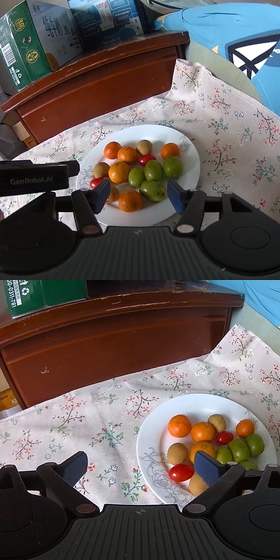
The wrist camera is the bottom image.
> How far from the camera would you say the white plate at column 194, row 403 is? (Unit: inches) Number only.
11.8
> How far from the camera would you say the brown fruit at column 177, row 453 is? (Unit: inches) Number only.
8.8
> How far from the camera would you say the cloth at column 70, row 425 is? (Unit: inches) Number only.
11.2
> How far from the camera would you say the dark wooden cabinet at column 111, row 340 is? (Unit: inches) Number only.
11.3
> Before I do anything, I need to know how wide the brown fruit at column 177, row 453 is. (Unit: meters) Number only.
0.028
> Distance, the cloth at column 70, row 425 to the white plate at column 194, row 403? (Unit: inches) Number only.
8.0
